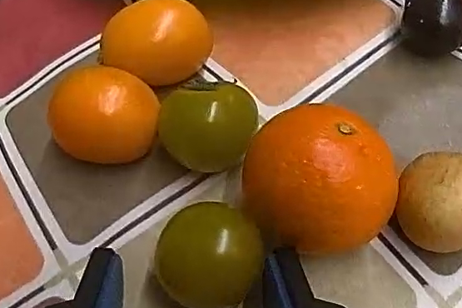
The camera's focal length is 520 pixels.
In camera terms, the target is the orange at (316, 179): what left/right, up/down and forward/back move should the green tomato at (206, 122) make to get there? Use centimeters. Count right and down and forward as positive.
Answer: [2.4, 1.3, -2.9]
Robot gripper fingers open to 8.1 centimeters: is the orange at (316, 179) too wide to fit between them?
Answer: No
